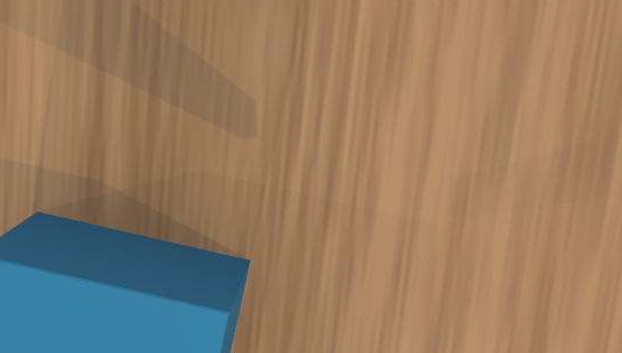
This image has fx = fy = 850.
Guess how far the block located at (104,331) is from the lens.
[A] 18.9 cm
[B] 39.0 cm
A
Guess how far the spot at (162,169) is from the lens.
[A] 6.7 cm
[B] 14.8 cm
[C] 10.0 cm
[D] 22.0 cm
D
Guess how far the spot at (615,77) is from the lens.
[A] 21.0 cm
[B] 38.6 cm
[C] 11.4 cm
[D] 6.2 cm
A
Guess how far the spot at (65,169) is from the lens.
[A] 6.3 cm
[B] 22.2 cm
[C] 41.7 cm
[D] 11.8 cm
B
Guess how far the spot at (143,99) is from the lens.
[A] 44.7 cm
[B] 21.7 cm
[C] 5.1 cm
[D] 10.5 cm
B
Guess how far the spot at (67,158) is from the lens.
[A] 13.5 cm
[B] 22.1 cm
B
